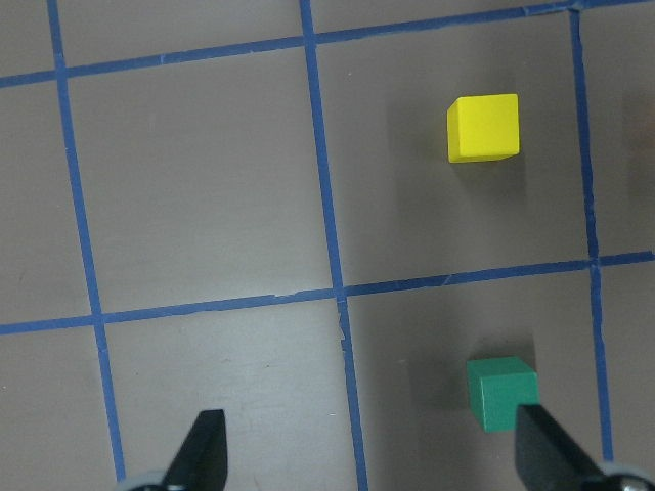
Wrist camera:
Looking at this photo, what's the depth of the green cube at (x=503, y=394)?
Around 40.8 cm
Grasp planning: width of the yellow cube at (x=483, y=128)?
Around 6.3 cm
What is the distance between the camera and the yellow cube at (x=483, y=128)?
Around 39.3 cm
